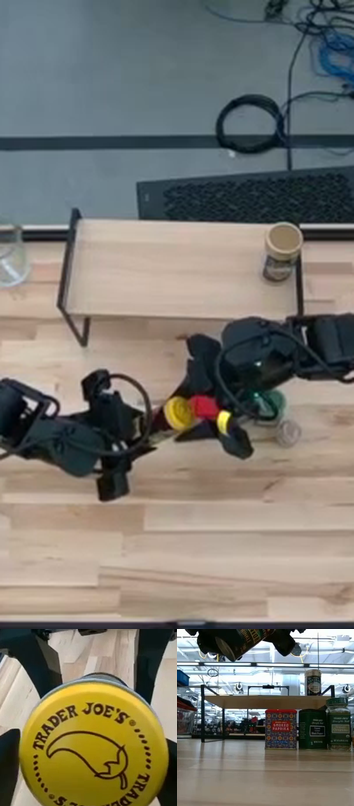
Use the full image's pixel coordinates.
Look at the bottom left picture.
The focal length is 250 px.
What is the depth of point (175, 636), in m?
0.155
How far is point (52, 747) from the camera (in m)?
0.079
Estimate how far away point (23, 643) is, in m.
0.156
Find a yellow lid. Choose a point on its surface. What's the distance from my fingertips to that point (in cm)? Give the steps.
Where the fingertips would meet: at (84, 742), depth: about 10.9 cm
Yellow lid: at (94, 760), depth: about 7.7 cm
Ahead = object depth - fingertip depth = 7.7 - 10.9 = -3.2 cm
Right of the fingertips: about 0.0 cm
Down from the fingertips: about 0.0 cm
Distance = sqrt(ahead^2 + right^2 + down^2) = sqrt((-3.2)^2 + 0.0^2 + 0.0^2) = 3.2 cm
